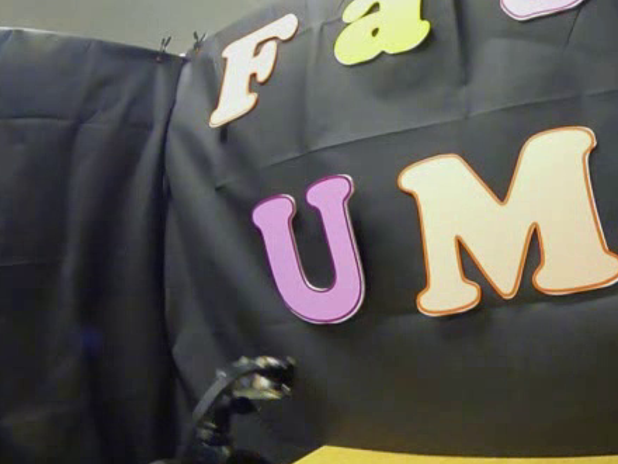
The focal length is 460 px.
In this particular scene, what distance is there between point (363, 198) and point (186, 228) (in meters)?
0.62

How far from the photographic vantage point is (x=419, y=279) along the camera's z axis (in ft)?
2.77

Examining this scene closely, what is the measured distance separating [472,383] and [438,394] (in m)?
0.08

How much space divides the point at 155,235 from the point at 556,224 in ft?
3.69

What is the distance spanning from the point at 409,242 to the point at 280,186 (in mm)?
403

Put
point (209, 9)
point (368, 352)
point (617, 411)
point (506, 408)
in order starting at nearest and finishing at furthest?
1. point (617, 411)
2. point (506, 408)
3. point (368, 352)
4. point (209, 9)

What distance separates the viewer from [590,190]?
65.5 cm

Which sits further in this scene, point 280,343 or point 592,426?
point 280,343

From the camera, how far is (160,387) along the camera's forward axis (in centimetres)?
121.1

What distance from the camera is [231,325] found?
46.60 inches

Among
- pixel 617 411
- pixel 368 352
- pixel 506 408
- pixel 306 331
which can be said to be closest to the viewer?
pixel 617 411

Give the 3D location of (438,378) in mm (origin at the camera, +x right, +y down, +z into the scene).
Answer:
(237, 321, 800)

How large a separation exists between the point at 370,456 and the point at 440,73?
0.96m

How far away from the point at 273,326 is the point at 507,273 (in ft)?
1.94

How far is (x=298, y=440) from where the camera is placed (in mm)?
1045

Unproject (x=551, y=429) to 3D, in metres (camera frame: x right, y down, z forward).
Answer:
(0.409, 0.410, 0.650)

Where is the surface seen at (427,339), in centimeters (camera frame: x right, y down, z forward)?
(22.2, 23.4, 82.0)

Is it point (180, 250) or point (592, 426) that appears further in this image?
point (180, 250)

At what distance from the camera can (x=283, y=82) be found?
122.6 centimetres

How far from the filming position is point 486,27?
2.845 feet

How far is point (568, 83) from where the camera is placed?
0.71 meters

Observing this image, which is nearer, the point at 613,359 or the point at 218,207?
the point at 613,359

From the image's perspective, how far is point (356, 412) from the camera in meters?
0.93
